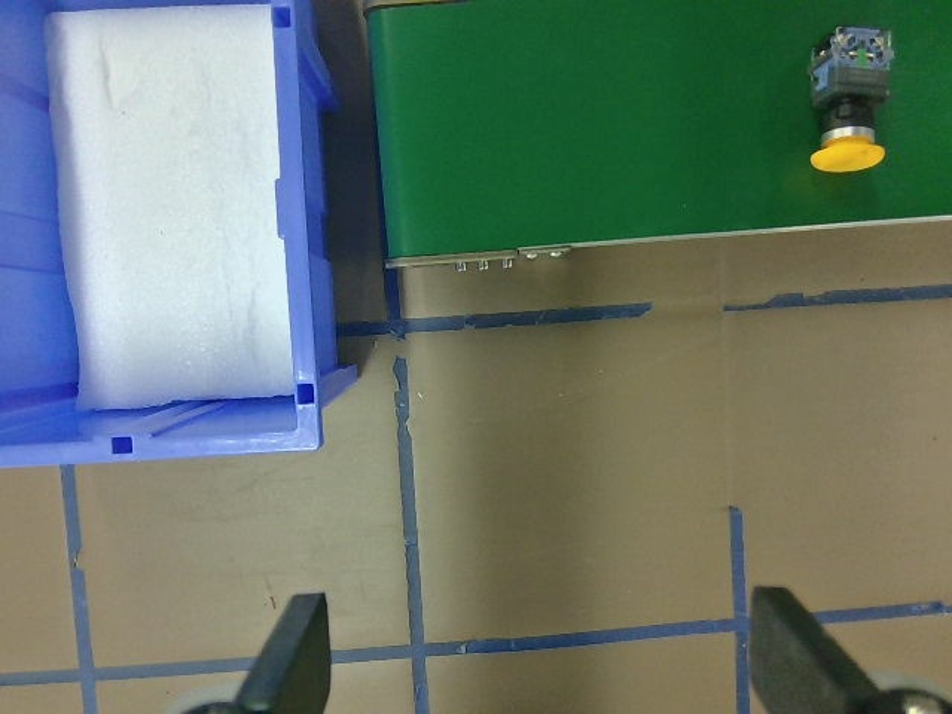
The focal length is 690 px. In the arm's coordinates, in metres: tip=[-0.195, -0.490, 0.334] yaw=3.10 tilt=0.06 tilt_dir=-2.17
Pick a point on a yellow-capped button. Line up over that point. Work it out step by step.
Yellow-capped button: at (844, 155)
Going straight down, the gripper lands at: (482, 415)
Error right in the image ≈ 0.212 m
Error up in the image ≈ 0.162 m
Image right, in the arm's axes = (cos(yaw), sin(yaw)) = (cos(3.10), sin(3.10)) = (-0.999, 0.042)
Image up, in the arm's axes = (-sin(yaw), cos(yaw)) = (-0.042, -0.999)
Move = error right × image right + error up × image up = 0.212 × (-0.999, 0.042) + 0.162 × (-0.042, -0.999) = (-0.219, -0.153) m
New position = tip + move = (-0.195, -0.490) + (-0.219, -0.153) = (-0.414, -0.643) m
Distance to move = √((-0.219)² + (-0.153)²) = 0.267 m
Lined up before the move (within 0.02 m)? 0.267 ≥ 0.02, so no
